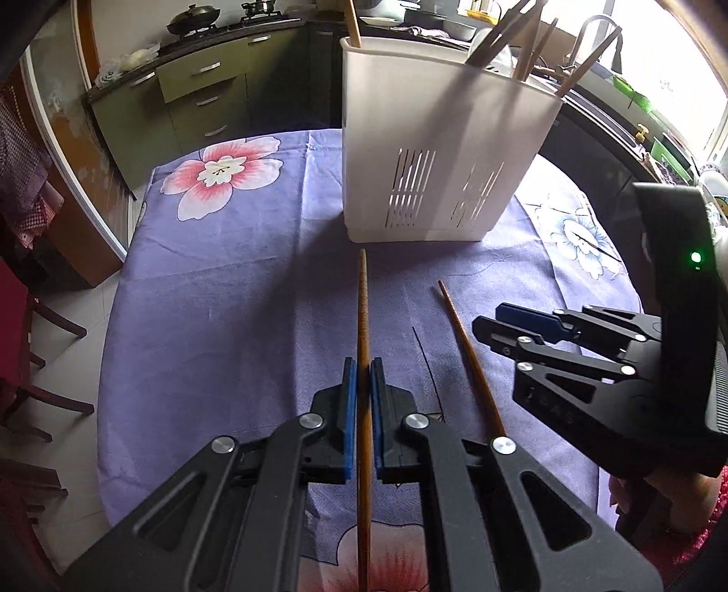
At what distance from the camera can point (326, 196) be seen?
259mm

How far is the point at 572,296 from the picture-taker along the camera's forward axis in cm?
22.6

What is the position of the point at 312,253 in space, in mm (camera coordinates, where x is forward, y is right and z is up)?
(225, -40, 36)

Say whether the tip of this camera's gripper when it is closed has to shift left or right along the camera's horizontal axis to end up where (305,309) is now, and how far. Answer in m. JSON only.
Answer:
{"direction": "left", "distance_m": 0.041}

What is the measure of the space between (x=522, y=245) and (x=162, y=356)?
0.340m

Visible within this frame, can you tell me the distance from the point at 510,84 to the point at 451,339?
0.176 m

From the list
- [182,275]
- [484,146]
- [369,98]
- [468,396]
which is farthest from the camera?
[182,275]

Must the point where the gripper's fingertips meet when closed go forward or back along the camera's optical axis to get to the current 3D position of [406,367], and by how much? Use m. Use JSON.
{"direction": "forward", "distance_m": 0.055}

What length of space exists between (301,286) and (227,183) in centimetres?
16.9

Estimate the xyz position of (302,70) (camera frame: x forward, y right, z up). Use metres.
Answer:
(1.246, -0.353, 1.368)

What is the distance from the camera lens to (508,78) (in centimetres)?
10.2

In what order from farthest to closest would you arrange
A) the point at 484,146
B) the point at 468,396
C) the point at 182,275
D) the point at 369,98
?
the point at 182,275, the point at 468,396, the point at 484,146, the point at 369,98

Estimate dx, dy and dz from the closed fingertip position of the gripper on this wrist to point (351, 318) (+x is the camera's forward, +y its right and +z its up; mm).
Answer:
(69, -7, 20)

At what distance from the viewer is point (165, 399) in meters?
0.158

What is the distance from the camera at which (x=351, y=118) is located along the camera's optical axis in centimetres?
13.3

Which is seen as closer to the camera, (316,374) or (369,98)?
(369,98)

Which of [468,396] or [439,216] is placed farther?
[439,216]

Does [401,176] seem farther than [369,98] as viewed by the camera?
Yes

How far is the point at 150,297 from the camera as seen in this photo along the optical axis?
0.644 feet

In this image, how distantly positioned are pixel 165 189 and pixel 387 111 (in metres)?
0.295

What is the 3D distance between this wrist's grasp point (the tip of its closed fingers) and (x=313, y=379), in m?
0.059

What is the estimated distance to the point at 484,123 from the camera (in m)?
0.132

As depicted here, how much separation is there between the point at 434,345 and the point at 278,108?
1.815 m

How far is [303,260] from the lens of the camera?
0.221 metres

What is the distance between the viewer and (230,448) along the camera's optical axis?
0.061 metres

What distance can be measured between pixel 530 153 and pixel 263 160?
11.08 inches

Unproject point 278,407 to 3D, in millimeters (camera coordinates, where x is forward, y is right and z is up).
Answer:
(166, -53, -70)
